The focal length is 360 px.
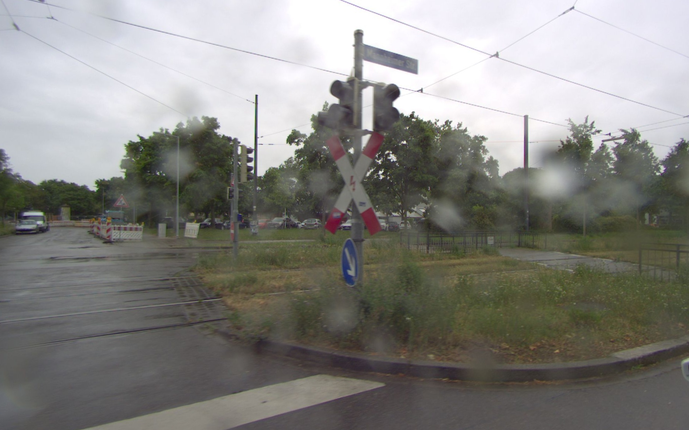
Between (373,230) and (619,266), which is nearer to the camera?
(373,230)

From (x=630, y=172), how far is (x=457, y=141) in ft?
40.7

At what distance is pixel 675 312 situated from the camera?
5.04m

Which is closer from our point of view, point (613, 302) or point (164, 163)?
point (613, 302)

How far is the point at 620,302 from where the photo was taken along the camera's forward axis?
231 inches

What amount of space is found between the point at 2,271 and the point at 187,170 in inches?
804

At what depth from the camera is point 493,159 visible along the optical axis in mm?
31127

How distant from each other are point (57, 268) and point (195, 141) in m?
21.3

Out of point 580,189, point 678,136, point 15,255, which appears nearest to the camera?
point 15,255

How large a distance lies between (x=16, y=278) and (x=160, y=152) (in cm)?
2649

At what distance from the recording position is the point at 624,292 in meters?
5.56

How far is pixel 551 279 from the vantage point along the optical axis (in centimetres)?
651

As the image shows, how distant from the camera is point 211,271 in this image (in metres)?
9.36

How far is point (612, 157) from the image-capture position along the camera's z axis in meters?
24.2

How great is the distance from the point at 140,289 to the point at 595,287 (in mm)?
25781

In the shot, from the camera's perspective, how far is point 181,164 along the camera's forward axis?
91.8ft

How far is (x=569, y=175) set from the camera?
22.0 meters

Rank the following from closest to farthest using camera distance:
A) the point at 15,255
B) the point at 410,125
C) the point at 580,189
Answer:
1. the point at 410,125
2. the point at 15,255
3. the point at 580,189

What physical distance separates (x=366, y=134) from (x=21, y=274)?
932 cm

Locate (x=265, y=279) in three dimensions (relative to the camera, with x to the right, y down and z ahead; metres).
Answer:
(-1.68, 1.32, 7.68)

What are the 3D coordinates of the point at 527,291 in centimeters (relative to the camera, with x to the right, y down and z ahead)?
(299, 121, 591)

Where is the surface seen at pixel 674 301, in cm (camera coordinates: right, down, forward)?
(486, 123, 530)
